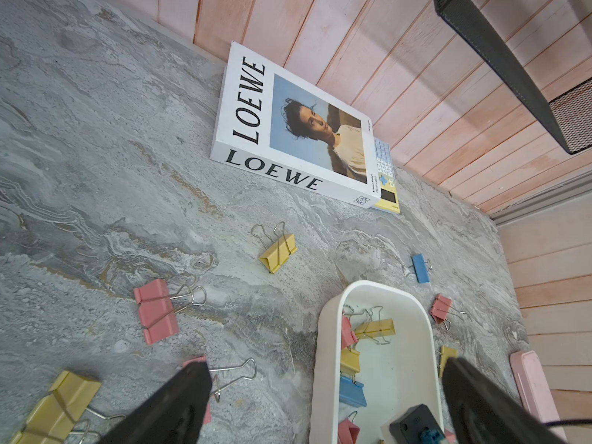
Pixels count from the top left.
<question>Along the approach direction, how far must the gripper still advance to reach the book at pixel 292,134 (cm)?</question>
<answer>~31.5 centimetres</answer>
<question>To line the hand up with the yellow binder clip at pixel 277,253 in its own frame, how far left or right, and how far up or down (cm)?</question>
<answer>6.1 centimetres left, 8.0 centimetres down</answer>
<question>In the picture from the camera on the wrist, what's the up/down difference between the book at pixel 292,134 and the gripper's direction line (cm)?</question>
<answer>3.7 centimetres up</answer>
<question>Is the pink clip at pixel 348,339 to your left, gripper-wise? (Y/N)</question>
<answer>N</answer>
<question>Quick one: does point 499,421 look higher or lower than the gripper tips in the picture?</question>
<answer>lower</answer>
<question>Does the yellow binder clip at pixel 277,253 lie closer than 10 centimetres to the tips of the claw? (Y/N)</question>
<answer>N</answer>
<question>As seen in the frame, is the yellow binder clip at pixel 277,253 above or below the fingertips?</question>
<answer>above</answer>
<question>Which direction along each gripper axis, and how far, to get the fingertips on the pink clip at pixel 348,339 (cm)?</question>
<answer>2.8 centimetres right, 17.2 centimetres down, 15.8 centimetres forward</answer>
